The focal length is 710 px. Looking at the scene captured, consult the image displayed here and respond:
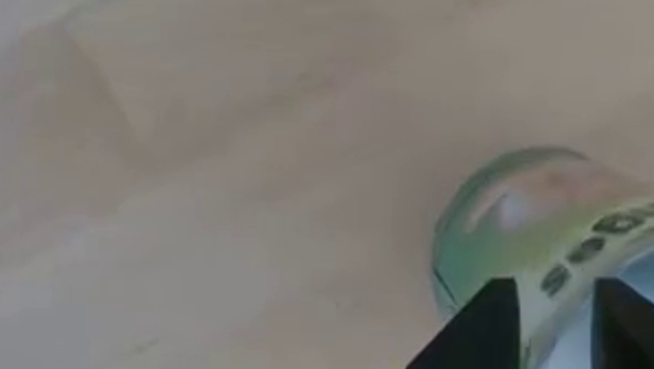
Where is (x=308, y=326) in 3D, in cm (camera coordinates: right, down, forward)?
(-0.4, 4.1, 21.0)

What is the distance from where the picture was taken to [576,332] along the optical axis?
4.53 inches

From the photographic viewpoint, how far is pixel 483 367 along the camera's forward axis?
0.241ft

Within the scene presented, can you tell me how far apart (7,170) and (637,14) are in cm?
17.7

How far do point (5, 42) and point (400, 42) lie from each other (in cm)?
9.9

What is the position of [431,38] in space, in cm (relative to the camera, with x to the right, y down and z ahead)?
(2.9, -4.1, 19.7)

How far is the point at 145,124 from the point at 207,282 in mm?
46

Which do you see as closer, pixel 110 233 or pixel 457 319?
pixel 457 319

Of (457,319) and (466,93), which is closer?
(457,319)

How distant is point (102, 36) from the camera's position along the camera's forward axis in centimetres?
19.7

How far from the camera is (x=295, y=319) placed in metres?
0.210

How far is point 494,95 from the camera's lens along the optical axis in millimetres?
200

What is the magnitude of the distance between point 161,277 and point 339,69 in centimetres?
7.5

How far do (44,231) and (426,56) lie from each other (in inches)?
4.41

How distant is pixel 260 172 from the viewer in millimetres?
203

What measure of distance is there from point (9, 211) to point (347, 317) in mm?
93

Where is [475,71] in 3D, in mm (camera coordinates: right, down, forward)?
(42, -32, 198)

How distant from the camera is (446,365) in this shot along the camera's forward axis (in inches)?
2.94

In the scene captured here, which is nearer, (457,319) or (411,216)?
(457,319)

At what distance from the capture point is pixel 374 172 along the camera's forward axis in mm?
203

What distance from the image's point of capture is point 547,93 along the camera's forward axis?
0.200 m
